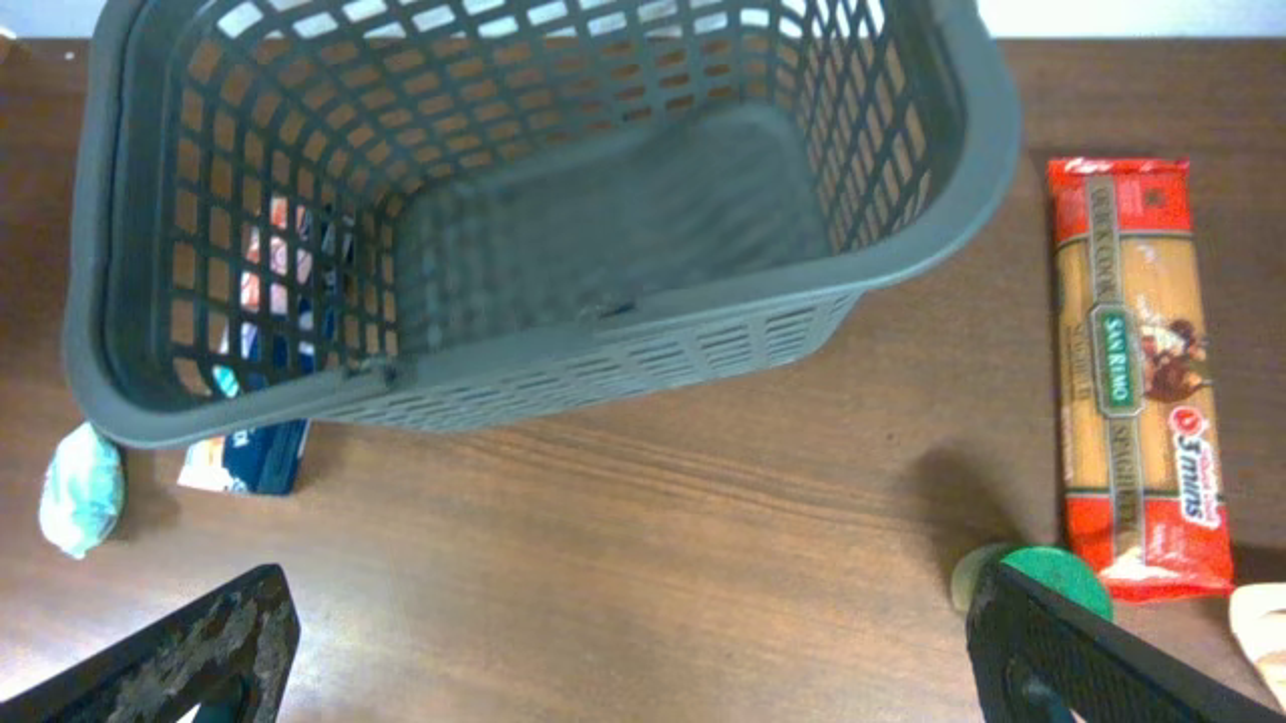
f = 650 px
In the real world, how long is the long spaghetti packet at [1140, 438]?
0.307 m
Please compute the straight-line distance between the basket at [463, 213] and the long spaghetti packet at [1140, 438].
0.542 m
From the camera, how far is the long spaghetti packet at [1140, 438]?
0.422 m
